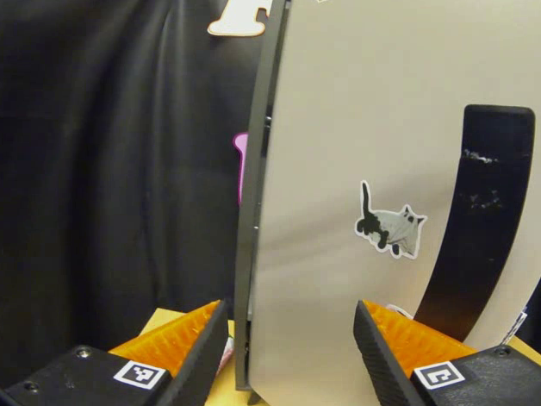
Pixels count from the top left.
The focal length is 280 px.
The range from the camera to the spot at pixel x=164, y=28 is 0.541 meters.
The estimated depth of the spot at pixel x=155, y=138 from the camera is 0.586 meters.
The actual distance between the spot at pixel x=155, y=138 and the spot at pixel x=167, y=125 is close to 0.044 meters.
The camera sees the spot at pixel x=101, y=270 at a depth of 0.556 meters.
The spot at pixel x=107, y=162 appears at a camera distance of 0.551 meters.
